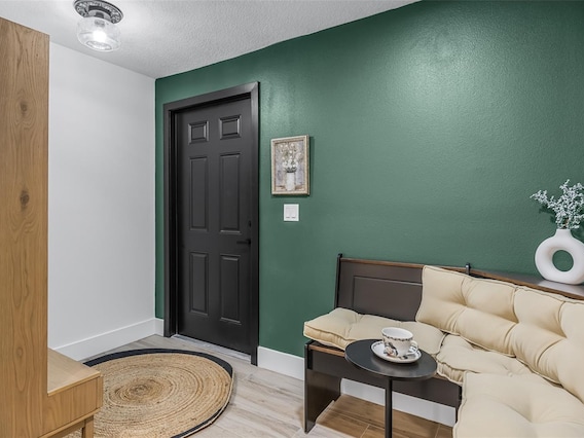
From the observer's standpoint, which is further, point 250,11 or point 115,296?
point 115,296

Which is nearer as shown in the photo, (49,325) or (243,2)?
(243,2)

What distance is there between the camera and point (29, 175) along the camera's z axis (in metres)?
1.21

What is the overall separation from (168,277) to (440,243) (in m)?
2.52

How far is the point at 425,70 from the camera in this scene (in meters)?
2.21

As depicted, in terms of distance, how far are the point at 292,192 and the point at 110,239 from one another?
5.84ft

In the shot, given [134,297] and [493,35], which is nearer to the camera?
[493,35]

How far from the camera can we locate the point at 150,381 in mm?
2491

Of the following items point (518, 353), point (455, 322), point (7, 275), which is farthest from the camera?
point (455, 322)

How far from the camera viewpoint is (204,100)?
10.3 ft

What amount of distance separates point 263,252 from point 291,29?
5.64 feet

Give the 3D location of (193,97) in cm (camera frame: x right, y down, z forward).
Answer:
(-93, -115, 322)

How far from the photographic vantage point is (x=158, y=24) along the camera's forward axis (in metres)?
2.40

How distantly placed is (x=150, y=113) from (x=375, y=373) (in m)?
3.20

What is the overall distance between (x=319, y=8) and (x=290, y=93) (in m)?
0.61

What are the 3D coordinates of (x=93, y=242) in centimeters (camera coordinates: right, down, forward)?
(-176, 21, 298)

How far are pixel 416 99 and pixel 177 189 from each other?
7.73 feet

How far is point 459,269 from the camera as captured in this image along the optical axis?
208 centimetres

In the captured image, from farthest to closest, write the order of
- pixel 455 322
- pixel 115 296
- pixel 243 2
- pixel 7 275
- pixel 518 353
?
pixel 115 296 > pixel 243 2 > pixel 455 322 > pixel 518 353 > pixel 7 275

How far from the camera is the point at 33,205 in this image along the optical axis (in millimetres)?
1217

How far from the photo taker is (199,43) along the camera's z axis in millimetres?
2711

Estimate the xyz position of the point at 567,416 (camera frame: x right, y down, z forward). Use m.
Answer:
(0.89, 0.64, 1.16)

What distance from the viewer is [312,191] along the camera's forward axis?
104 inches
